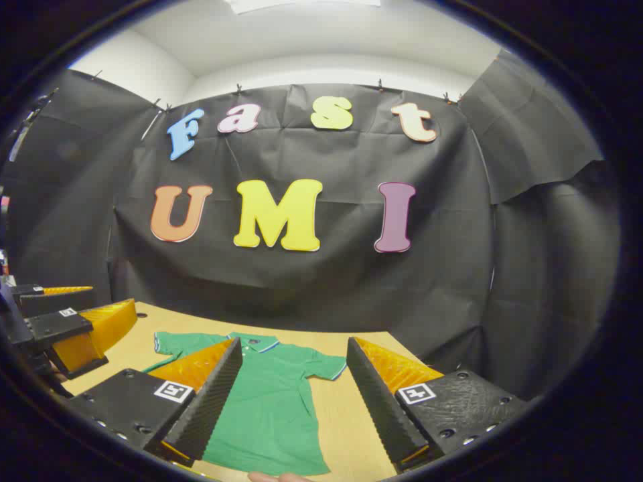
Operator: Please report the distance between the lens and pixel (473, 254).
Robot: 733mm
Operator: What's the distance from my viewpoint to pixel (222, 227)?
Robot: 824mm
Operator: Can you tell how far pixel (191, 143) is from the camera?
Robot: 865mm
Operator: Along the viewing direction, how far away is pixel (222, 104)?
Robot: 879mm
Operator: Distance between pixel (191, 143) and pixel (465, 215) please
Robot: 1373mm
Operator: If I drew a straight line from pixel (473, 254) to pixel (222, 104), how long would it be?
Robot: 1517mm
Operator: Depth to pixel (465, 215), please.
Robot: 764mm
